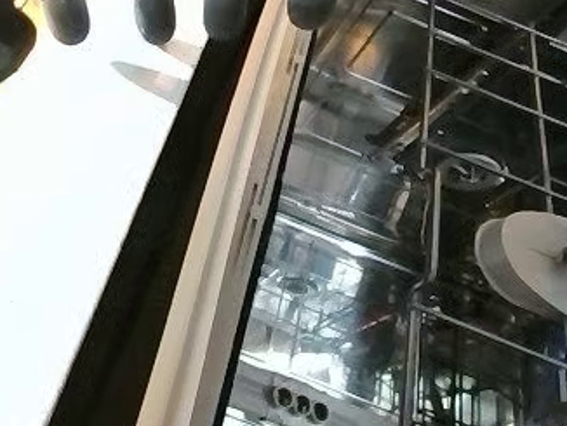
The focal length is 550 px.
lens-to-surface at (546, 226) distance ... 30 centimeters.
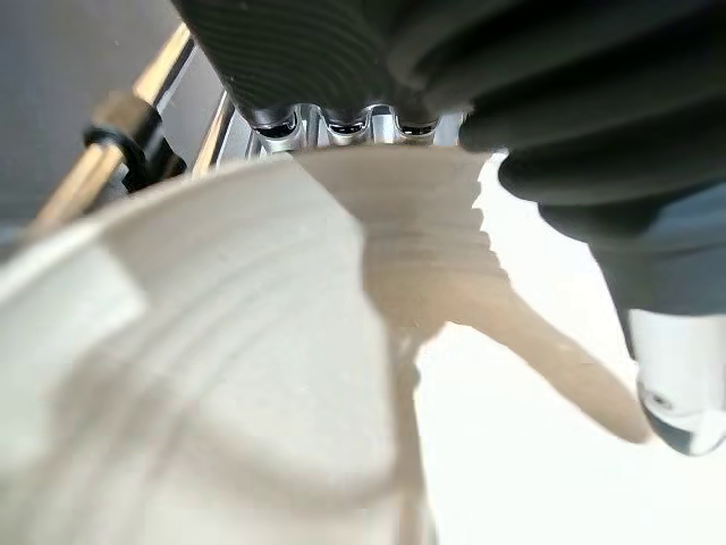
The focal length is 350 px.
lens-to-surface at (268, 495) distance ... 11 centimeters.
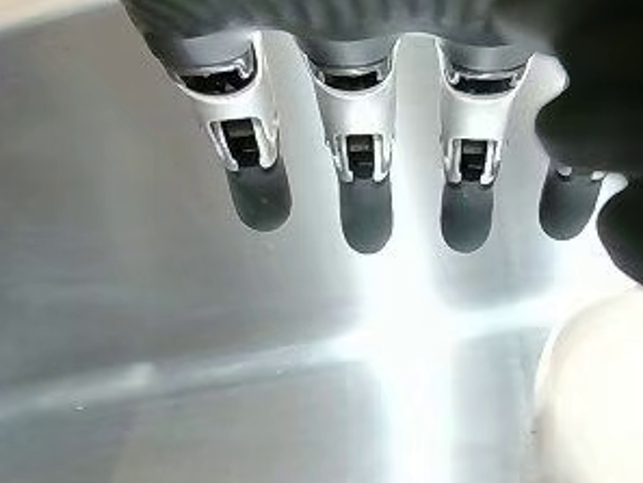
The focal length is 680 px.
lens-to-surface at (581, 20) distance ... 6 centimeters.
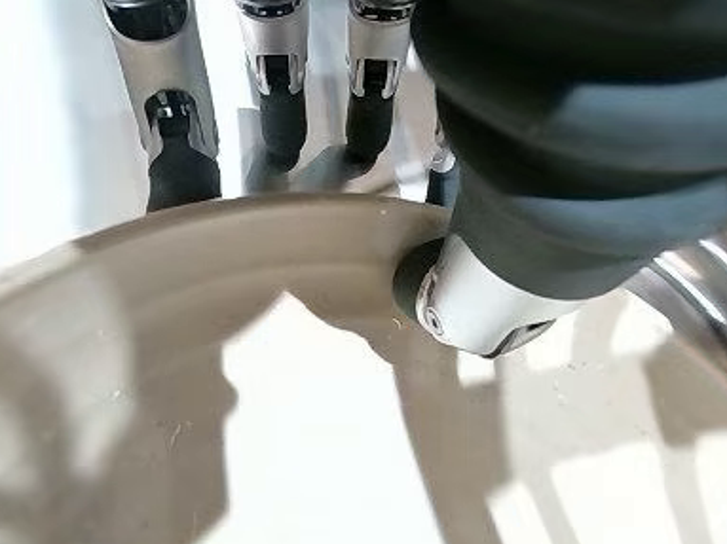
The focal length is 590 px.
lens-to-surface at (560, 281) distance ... 8 centimeters.
